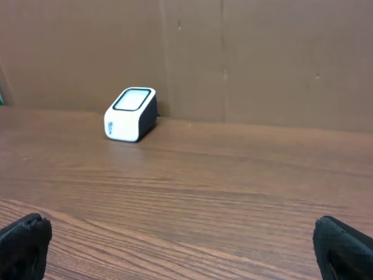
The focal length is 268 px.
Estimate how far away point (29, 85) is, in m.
0.881
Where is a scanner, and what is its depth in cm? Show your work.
Location: (130, 114)
Endpoints: (104, 114), (158, 114)
Apparent size = 158 - 104 = 54 px
True size ~ 12.6 cm
Distance from the camera = focal length * true size / apparent size = 268 * 12.6 / 54 = 62.5 cm
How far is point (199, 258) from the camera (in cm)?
30.4
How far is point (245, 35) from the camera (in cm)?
56.3
